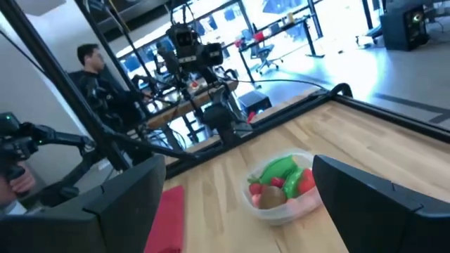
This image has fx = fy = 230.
* **Euclidean distance to the produce @ (280, 181) from fingertips:** 37.8 cm.
